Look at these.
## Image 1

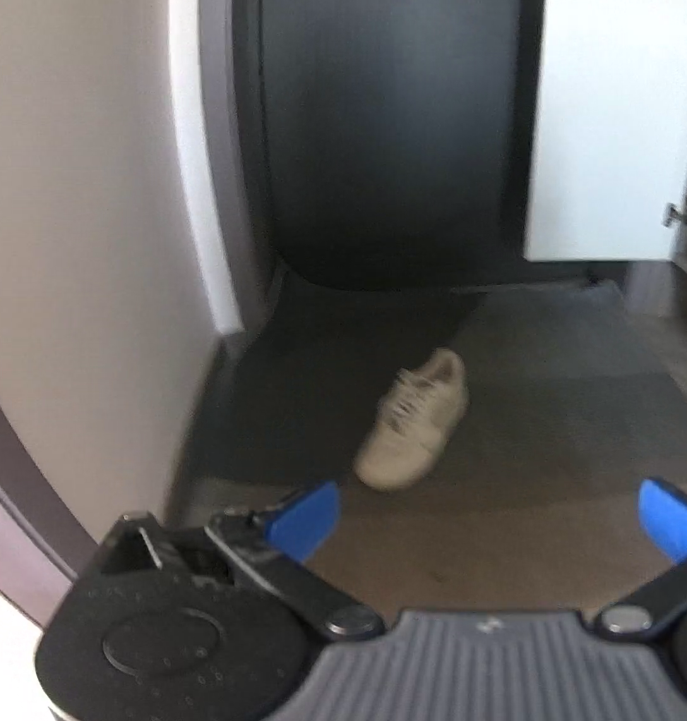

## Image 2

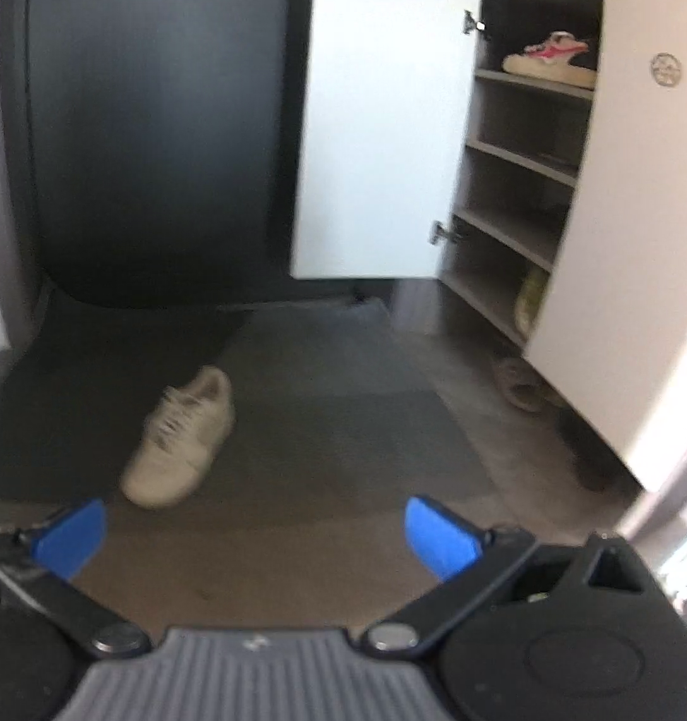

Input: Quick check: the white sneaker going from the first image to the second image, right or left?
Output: left
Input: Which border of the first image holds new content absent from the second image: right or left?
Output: left
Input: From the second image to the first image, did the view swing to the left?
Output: yes
